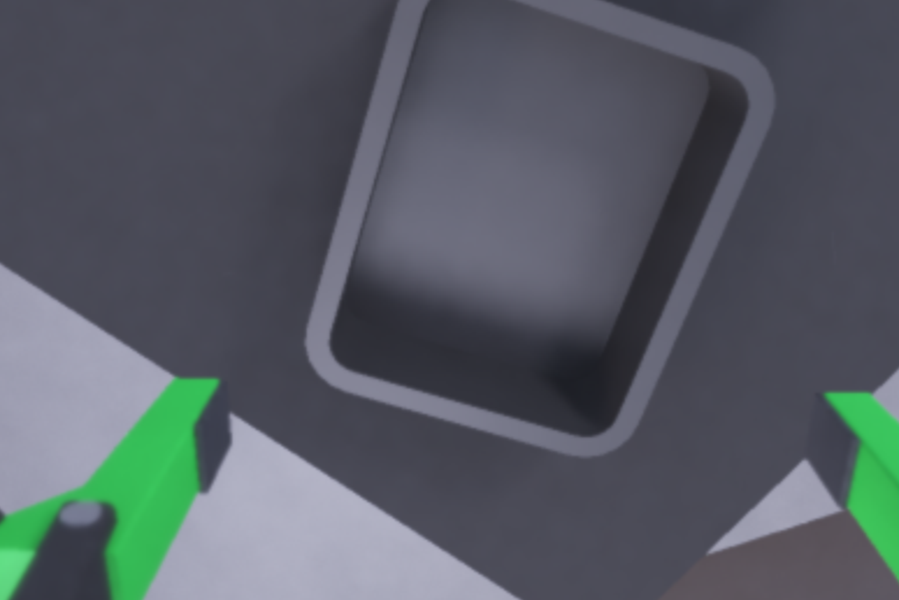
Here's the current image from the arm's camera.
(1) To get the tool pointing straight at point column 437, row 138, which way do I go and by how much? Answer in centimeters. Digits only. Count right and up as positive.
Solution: -1.9, 1.9
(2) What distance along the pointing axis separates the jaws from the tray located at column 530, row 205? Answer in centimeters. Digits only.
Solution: 14.7
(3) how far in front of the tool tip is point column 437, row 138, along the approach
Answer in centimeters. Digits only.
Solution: 14.7
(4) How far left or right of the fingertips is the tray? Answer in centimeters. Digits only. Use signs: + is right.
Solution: 1.2
